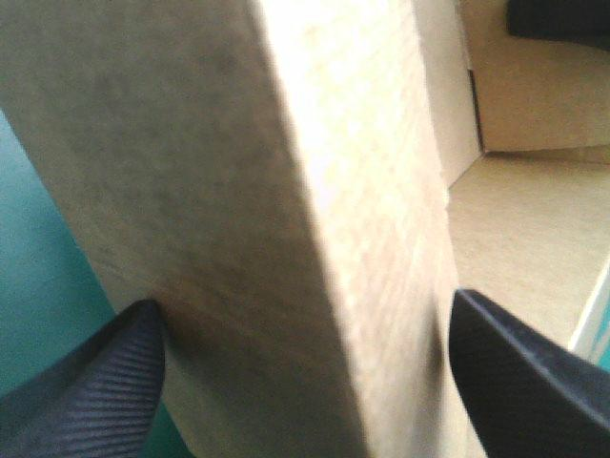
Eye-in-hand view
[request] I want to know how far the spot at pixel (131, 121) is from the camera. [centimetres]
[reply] 8 cm
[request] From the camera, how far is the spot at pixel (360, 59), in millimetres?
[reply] 79 mm
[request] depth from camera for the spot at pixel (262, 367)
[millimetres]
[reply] 96 mm
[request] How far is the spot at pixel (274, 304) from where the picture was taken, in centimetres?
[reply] 8 cm
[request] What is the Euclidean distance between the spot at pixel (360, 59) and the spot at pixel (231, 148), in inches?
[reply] 1 in
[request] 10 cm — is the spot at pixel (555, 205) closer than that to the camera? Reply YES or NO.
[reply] NO
